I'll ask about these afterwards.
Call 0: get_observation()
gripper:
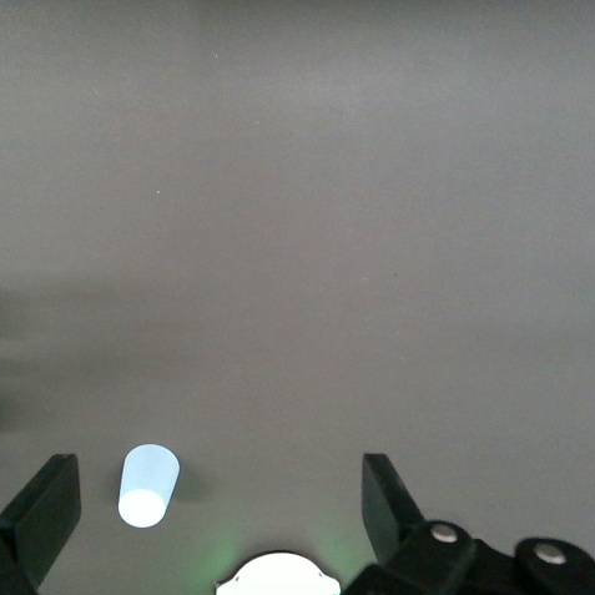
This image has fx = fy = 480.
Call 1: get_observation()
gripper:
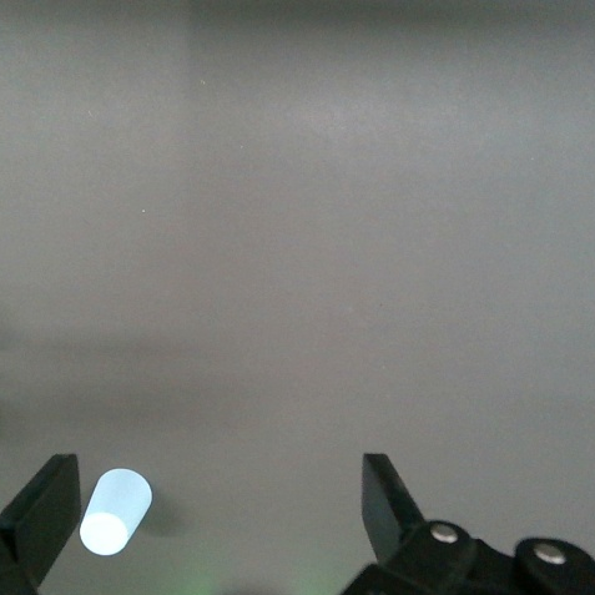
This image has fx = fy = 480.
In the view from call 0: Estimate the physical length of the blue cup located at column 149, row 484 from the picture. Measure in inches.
4.3
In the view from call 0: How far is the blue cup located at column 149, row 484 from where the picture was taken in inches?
23.3
